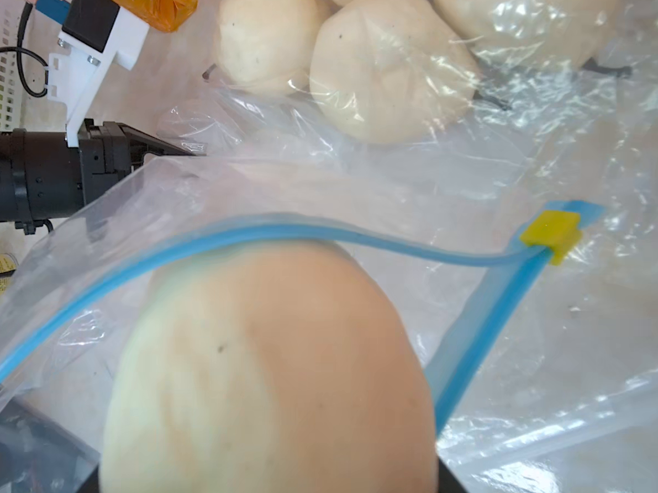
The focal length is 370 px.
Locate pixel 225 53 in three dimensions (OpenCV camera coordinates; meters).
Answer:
(-0.065, -0.113, 0.221)

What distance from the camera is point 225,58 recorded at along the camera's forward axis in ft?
0.729

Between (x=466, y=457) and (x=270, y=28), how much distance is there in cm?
26.1

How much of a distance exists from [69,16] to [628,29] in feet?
0.987

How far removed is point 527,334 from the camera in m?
0.226

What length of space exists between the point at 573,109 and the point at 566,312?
0.324 feet

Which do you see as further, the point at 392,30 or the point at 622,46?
the point at 622,46

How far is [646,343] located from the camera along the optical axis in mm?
209

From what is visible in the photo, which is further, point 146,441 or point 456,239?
point 456,239

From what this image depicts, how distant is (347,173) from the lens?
0.260m

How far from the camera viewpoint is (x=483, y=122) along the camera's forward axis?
0.230m

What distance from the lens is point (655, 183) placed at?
0.206 meters

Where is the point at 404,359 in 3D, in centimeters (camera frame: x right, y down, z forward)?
(1.4, 2.1, 8.0)

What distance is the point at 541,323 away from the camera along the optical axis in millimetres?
224

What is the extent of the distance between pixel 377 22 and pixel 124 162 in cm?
16.3

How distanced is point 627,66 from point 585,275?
9.8 cm

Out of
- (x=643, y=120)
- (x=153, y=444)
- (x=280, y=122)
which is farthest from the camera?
(x=280, y=122)

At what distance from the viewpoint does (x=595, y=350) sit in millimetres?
216

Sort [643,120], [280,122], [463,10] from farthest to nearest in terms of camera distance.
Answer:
1. [280,122]
2. [643,120]
3. [463,10]

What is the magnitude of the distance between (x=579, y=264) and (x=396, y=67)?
0.134 m

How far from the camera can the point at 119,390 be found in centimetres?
6.9

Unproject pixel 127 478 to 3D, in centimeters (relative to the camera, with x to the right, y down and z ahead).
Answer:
(-3.6, 3.9, 6.2)

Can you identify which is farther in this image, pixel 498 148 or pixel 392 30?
pixel 498 148
